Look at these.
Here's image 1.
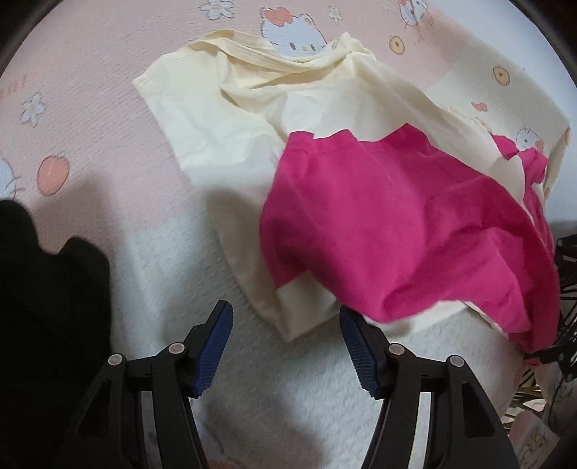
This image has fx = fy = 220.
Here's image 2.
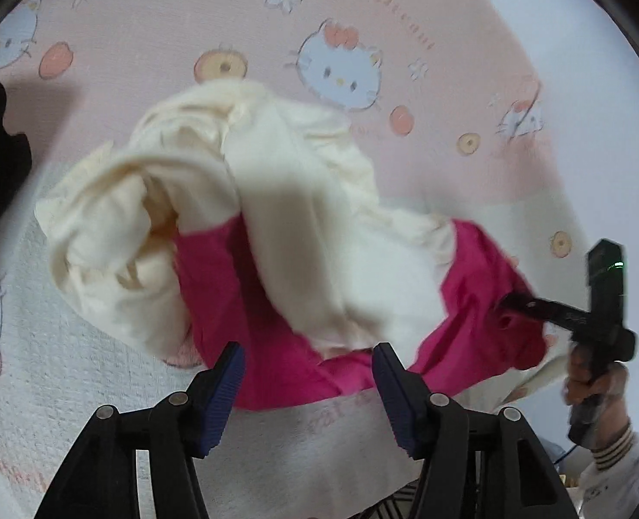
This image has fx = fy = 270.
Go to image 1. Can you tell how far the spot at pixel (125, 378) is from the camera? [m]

0.050 meters

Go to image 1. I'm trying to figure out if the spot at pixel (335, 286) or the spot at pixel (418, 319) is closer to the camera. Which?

the spot at pixel (335, 286)

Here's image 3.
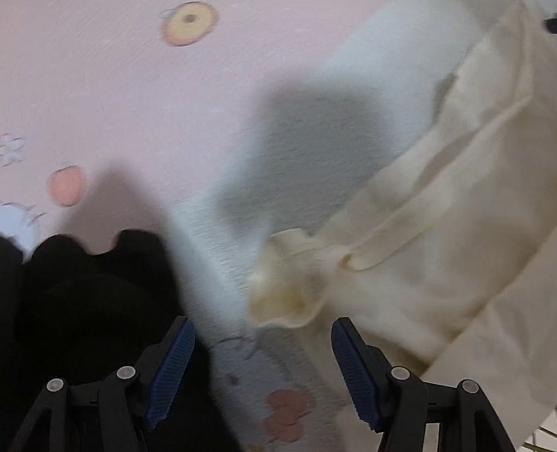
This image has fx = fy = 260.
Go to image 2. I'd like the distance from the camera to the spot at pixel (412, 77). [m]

0.332 meters

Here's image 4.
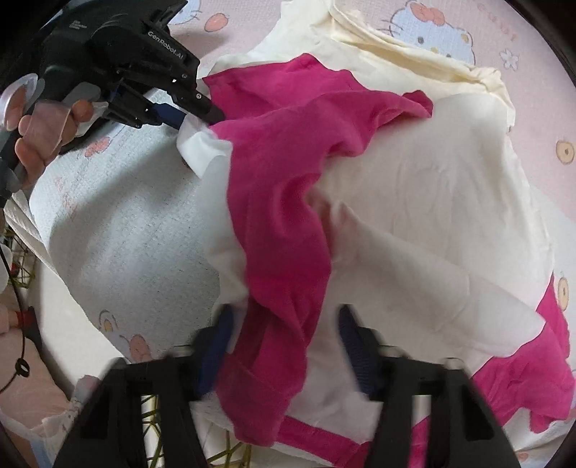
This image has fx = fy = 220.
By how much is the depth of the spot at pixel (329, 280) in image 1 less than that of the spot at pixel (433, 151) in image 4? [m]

0.046 meters

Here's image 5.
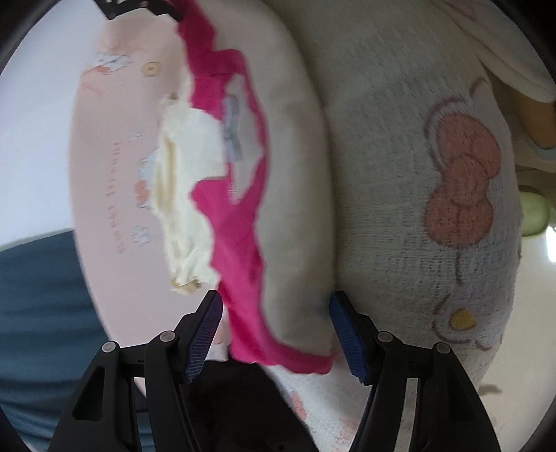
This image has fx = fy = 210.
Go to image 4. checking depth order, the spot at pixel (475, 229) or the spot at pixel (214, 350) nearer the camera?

the spot at pixel (214, 350)

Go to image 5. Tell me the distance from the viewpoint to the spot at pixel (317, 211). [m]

0.107 meters

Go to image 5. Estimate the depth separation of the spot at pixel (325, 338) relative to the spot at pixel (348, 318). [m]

0.038 meters

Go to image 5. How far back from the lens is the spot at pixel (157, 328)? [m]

0.482 meters

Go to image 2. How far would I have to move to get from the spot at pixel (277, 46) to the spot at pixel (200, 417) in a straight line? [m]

0.358 meters

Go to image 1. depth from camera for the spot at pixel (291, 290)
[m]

0.126 meters

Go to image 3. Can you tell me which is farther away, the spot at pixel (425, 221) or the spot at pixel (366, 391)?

the spot at pixel (425, 221)

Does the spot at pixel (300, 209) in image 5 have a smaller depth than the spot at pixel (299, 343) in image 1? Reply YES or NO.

YES

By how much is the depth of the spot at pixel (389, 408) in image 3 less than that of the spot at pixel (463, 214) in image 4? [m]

0.082 meters

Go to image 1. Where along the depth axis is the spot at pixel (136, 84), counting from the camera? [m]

0.185 meters

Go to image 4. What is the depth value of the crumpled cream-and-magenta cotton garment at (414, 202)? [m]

0.146 meters

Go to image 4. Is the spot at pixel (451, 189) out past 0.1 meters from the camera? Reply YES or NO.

YES

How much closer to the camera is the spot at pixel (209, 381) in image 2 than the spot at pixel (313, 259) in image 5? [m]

0.034 meters

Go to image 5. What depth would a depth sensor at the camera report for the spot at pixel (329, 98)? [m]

0.096 meters

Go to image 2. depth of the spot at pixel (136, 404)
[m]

0.133 meters

